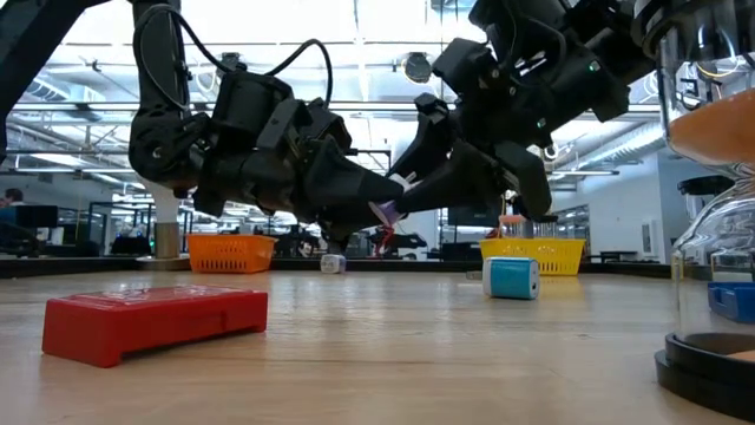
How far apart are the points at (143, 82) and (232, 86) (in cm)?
8.7
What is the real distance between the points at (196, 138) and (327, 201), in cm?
14.9
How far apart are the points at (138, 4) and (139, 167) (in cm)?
17.4
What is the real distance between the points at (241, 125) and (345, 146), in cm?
10.5
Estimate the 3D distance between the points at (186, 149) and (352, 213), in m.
0.171
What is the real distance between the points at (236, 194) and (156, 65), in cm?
15.8
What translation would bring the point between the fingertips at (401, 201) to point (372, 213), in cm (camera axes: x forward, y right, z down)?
2.1, -2.6, 1.0
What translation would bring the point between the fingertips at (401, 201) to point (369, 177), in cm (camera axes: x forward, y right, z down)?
-1.0, -2.7, -2.0
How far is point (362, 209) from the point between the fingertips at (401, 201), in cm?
4.5
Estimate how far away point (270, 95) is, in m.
0.392
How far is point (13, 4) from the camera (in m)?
0.383
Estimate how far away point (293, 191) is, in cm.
34.5
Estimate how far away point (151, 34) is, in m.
0.392
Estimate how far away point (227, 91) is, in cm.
40.1
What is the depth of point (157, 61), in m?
0.389
